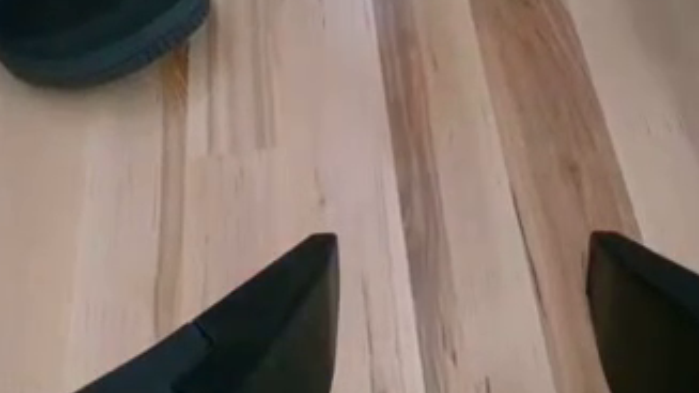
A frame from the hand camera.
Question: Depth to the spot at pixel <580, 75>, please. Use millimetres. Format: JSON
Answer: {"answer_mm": 286}

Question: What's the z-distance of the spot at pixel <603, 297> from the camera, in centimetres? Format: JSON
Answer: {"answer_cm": 9.7}

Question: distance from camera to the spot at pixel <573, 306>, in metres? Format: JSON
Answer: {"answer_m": 0.248}

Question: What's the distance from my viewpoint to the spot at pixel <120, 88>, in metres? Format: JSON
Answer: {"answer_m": 0.325}

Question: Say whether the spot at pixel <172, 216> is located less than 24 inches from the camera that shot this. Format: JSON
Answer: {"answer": true}

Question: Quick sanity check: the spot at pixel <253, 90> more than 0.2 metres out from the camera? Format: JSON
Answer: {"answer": true}

